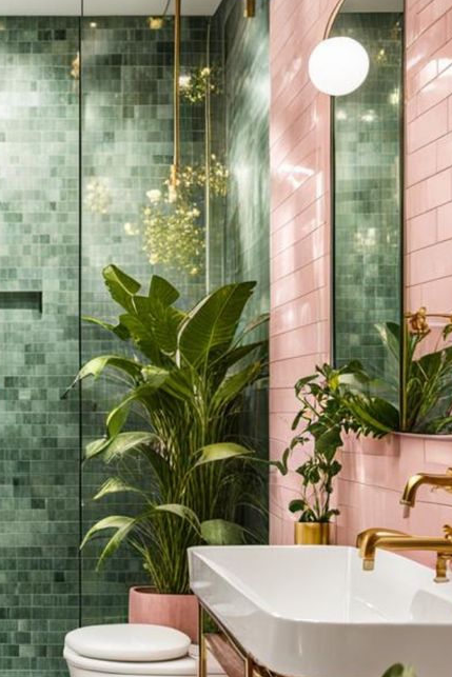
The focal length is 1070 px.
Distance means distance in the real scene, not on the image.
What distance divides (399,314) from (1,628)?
2618 mm

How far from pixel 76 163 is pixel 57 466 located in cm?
130

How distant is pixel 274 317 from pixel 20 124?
161 cm

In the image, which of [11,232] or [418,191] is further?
[11,232]

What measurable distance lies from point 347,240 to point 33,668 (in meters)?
2.48

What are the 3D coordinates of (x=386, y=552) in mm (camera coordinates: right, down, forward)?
(371, 494, 2456)

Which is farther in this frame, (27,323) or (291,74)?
(27,323)

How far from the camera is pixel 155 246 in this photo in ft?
13.5

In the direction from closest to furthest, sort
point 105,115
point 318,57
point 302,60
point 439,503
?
1. point 439,503
2. point 318,57
3. point 302,60
4. point 105,115

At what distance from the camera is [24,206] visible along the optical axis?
4.61 metres

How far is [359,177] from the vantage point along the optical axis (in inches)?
112

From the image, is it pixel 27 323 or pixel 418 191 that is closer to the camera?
pixel 418 191

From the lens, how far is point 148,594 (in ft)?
12.6

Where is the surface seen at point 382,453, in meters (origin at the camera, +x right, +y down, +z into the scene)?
(0.40, 0.29, 2.73)

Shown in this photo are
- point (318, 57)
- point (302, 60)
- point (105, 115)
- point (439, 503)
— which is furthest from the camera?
point (105, 115)

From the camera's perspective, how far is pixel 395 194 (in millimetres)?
2633

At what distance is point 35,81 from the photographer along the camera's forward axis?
184 inches

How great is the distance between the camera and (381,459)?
2.73m

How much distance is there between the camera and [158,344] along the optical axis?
3.78m

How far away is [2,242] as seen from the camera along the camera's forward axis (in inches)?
181

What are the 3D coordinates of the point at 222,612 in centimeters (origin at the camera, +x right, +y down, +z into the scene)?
(-1, 58, 224)

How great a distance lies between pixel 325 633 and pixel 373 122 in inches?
58.4

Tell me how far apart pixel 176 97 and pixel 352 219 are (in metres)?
1.56
